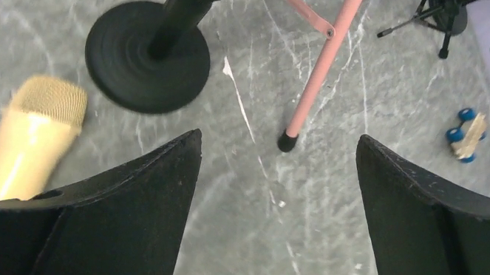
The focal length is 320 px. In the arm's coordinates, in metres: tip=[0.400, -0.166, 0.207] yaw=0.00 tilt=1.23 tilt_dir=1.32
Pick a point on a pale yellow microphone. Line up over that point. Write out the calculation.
Pale yellow microphone: pixel (40, 126)
Spot straight below the gripper: (171, 163)
Offset right in the picture ≈ -0.101 m
Offset up in the picture ≈ 0.017 m
Picture right, in the arm's axes = (cos(yaw), sin(yaw)) = (cos(0.00), sin(0.00)) = (1.000, 0.000)
Picture up, in the arm's axes = (-sin(yaw), cos(yaw)) = (0.000, 1.000)
Move = offset right · picture right + offset up · picture up = -0.101 · (1.000, 0.000) + 0.017 · (0.000, 1.000) = (-0.101, 0.017) m
Target = tip + move = (0.400, -0.166) + (-0.101, 0.017) = (0.299, -0.149) m
Distance to move = √((-0.101)² + 0.017²) = 0.102 m
Lined up to begin with (within 0.02 m)? 0.102 ≥ 0.02, so no
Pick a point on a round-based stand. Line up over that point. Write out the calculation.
Round-based stand: pixel (151, 86)
Spot straight below the gripper: (171, 163)
Offset right in the picture ≈ -0.029 m
Offset up in the picture ≈ 0.067 m
Picture right, in the arm's axes = (cos(yaw), sin(yaw)) = (cos(0.00), sin(0.00)) = (1.000, 0.000)
Picture up, in the arm's axes = (-sin(yaw), cos(yaw)) = (0.000, 1.000)
Move = offset right · picture right + offset up · picture up = -0.029 · (1.000, 0.000) + 0.067 · (0.000, 1.000) = (-0.029, 0.067) m
Target = tip + move = (0.400, -0.166) + (-0.029, 0.067) = (0.371, -0.099) m
Distance to move = √((-0.029)² + 0.067²) = 0.073 m
Lined up to begin with (within 0.02 m)? 0.073 ≥ 0.02, so no
